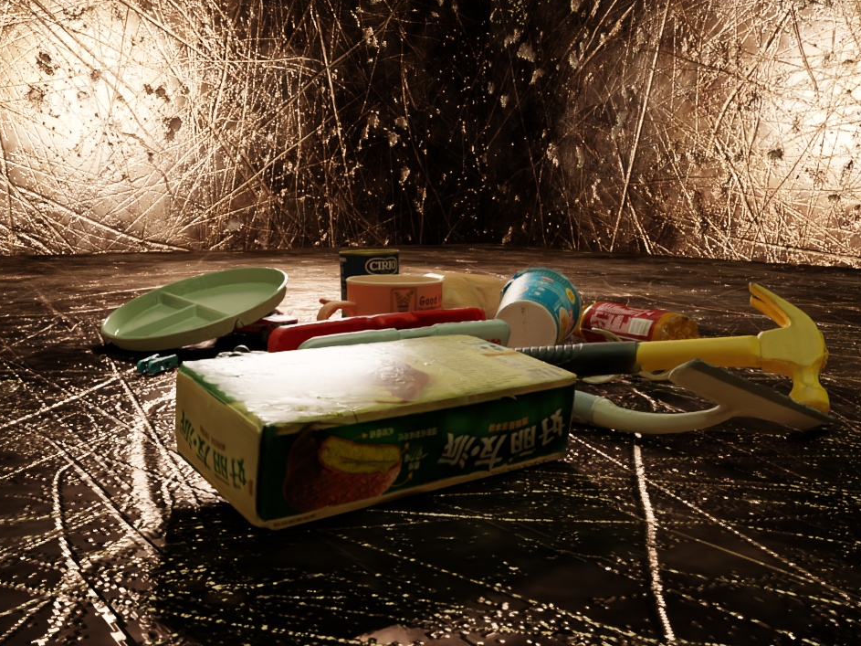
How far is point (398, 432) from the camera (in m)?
0.502
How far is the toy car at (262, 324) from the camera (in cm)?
105.1
